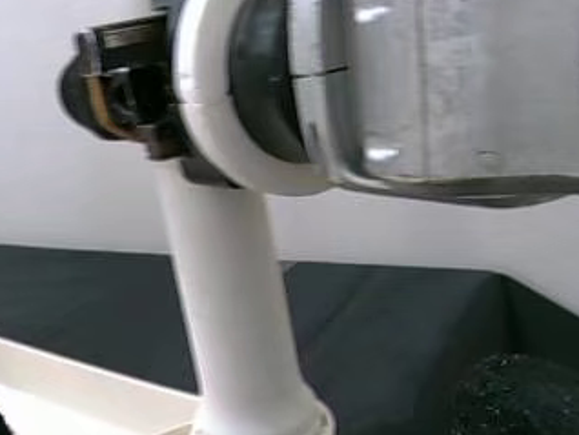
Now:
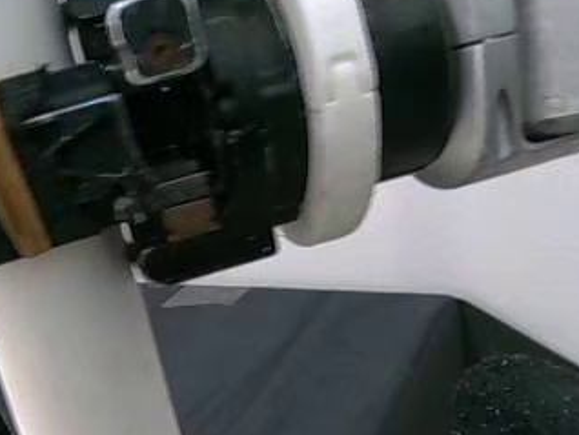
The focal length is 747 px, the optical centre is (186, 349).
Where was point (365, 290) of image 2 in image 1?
[408, 264]
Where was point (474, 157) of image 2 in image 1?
moved
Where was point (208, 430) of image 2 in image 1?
hidden
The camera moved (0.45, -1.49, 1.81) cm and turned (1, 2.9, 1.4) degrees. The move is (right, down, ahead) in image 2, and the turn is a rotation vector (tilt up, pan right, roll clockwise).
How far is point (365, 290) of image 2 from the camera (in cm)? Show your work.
Match in image 1: (408, 264)
Lens distortion: small
Corrected for the turn = (408, 264) rotated by (-1, -2.9, -1.4) degrees = (365, 273)
Parallax in y = 273 - 290 = -17 px
Pixels from centre = 273 - 349 = -76 px
Depth = (focal length · move down - pixels from centre · move ahead) / parallax = (747 · (-1.49) - (-76) · 1.81) / (-17) = (-1113.03 - (-137.56)) / (-17) = -975.47 / (-17) = 57.4 cm
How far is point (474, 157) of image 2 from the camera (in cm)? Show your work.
Match in image 1: it moved, so can't triangulate
Estimated depth ≈ 14.8 cm
